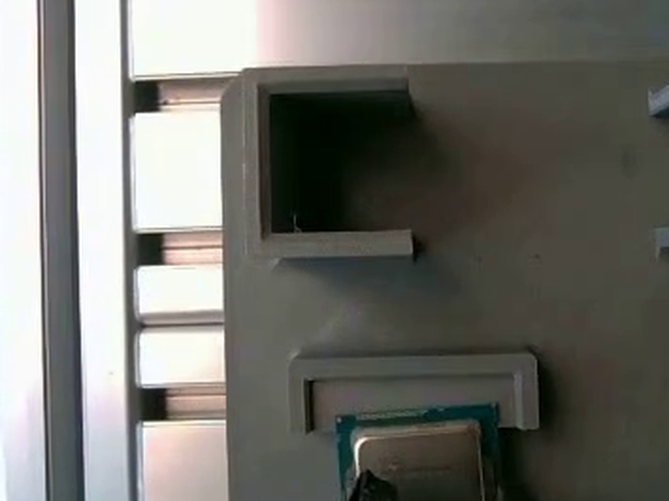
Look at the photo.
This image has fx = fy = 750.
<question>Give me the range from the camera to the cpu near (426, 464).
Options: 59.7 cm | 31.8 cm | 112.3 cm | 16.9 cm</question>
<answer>16.9 cm</answer>
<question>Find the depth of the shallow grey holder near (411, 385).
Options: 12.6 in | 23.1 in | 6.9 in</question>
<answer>6.9 in</answer>
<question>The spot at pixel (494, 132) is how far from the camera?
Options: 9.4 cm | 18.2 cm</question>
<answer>18.2 cm</answer>
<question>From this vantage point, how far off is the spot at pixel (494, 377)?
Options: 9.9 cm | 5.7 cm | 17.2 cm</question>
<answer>17.2 cm</answer>
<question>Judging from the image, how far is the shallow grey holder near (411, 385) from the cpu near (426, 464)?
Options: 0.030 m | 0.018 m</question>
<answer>0.018 m</answer>
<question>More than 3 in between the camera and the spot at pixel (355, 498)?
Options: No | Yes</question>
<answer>Yes</answer>
